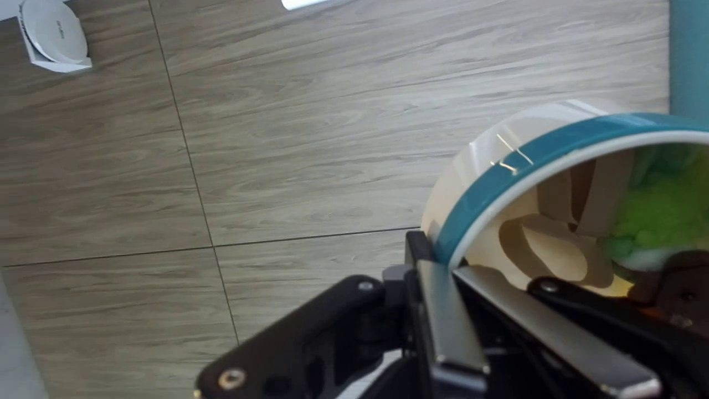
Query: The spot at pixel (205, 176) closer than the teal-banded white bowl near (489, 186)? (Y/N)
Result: N.
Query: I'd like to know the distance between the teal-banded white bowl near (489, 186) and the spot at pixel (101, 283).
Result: 223 cm.
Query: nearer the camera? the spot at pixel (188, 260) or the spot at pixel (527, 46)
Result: The spot at pixel (527, 46).
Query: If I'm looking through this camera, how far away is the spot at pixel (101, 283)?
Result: 193 cm.
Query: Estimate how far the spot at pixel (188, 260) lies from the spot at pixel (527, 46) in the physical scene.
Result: 156 cm.
